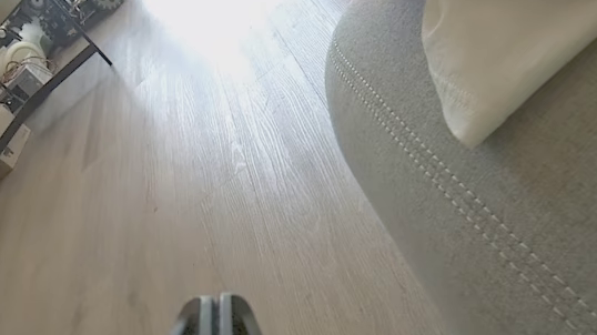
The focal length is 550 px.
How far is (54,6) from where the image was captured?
11.116 feet

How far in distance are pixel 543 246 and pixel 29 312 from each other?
4.405 feet

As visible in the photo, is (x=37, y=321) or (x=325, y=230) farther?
(x=37, y=321)

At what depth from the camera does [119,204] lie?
53.62 inches

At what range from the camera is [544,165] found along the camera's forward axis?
22.9 centimetres

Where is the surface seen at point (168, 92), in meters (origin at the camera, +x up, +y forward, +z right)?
(0.227, 1.682, -0.399)

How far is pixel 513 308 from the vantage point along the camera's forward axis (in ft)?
0.737

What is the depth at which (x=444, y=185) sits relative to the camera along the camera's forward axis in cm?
26.9

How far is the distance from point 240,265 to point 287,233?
9.7cm

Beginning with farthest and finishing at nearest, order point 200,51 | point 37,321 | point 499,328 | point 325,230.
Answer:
point 200,51 > point 37,321 > point 325,230 > point 499,328

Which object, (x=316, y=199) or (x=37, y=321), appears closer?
(x=316, y=199)

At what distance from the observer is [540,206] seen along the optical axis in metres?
0.223

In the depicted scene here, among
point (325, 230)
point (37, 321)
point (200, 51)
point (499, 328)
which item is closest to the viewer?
point (499, 328)

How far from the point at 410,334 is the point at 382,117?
0.380 metres

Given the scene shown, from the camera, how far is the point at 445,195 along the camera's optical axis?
0.878ft

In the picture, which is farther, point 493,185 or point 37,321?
point 37,321

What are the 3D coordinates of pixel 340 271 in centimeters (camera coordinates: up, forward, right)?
(-14.3, 76.2, 5.5)

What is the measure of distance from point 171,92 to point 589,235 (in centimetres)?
156.3

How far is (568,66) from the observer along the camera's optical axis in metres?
0.242

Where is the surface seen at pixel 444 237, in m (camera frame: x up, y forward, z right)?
(-0.033, 0.265, 0.066)

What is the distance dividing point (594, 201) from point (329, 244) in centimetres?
61.5

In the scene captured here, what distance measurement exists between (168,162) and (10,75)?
1.943m

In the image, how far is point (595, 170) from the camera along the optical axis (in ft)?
0.699
